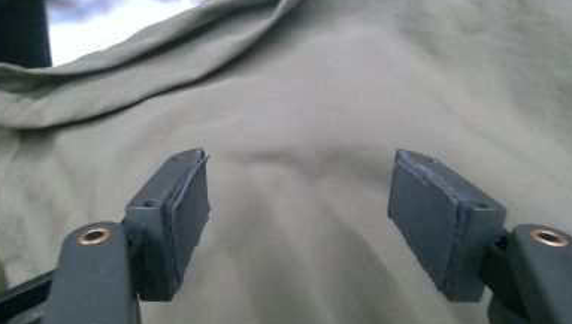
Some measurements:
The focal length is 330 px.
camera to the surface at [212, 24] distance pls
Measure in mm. 242
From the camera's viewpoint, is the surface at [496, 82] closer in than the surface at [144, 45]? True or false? true
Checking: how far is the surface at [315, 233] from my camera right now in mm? 146
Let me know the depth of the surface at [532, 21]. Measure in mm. 214
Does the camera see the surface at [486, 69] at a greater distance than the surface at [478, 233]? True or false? true
